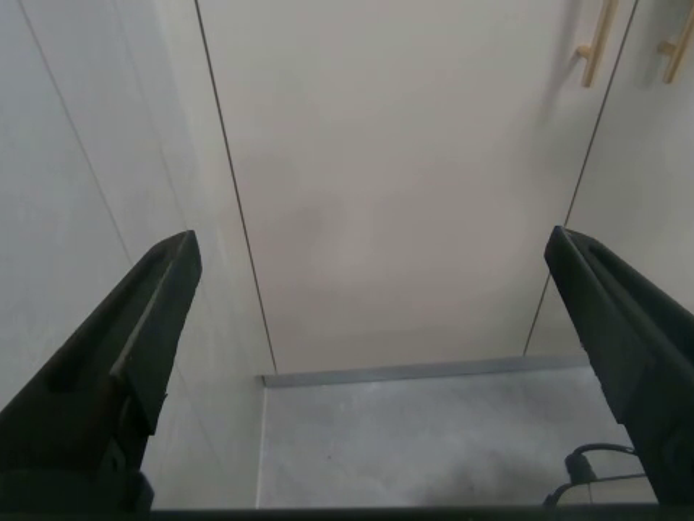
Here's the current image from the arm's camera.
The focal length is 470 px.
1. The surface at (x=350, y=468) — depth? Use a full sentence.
Looking through the camera, the surface at (x=350, y=468) is about 721 millimeters away.
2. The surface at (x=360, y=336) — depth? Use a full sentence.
Looking through the camera, the surface at (x=360, y=336) is about 684 millimeters away.
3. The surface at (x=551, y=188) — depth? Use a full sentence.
Looking through the camera, the surface at (x=551, y=188) is about 549 millimeters away.
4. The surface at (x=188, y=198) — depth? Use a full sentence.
Looking through the camera, the surface at (x=188, y=198) is about 436 millimeters away.
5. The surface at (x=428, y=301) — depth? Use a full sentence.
Looking through the camera, the surface at (x=428, y=301) is about 650 millimeters away.
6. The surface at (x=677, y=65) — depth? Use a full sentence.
Looking through the camera, the surface at (x=677, y=65) is about 449 millimeters away.
